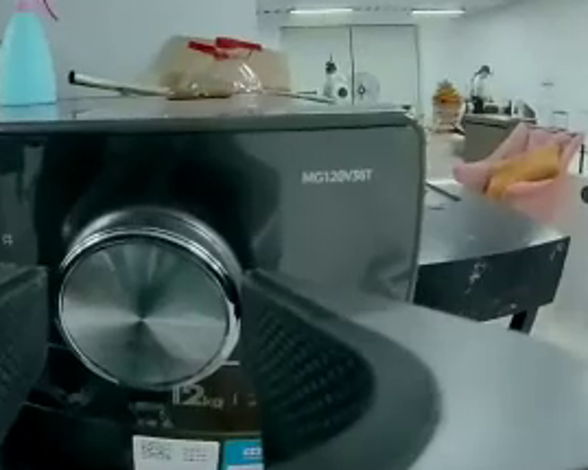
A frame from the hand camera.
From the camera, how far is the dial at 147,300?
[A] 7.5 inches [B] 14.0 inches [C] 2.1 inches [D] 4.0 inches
[D]
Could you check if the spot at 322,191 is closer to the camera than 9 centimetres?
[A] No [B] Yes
[A]
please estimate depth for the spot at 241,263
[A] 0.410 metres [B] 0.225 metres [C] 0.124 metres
[C]
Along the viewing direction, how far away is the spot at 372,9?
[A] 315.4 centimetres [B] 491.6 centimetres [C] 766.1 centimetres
[B]
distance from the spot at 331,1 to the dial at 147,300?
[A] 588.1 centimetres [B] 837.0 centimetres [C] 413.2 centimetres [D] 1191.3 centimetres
[A]
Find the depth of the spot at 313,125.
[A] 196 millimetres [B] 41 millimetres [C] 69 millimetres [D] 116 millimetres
[D]
